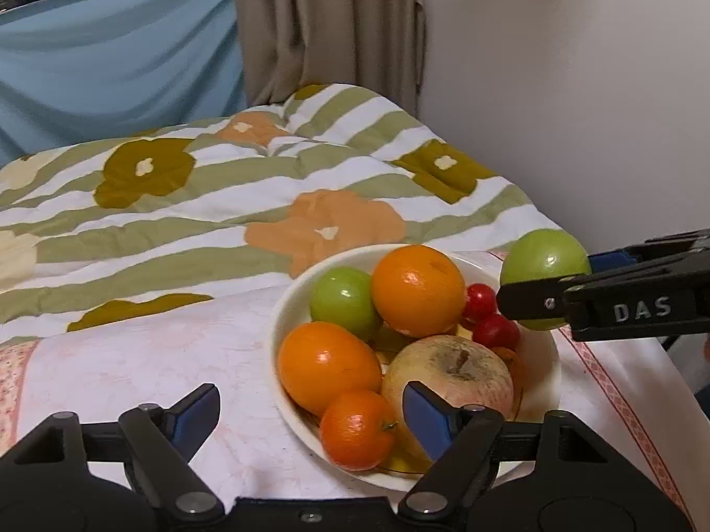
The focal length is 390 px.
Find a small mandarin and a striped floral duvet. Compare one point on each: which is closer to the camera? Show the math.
Small mandarin: pixel (358, 429), depth ≈ 17.2 cm
Striped floral duvet: pixel (160, 210), depth ≈ 72.7 cm
Depths: 17.2 < 72.7
Closer to the camera: small mandarin
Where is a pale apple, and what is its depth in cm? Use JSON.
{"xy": [448, 374], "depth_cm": 18.3}
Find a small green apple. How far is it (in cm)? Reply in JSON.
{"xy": [343, 302], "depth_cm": 24.8}
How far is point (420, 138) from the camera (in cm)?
90.5
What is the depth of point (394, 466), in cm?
19.5
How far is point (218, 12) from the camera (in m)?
1.037
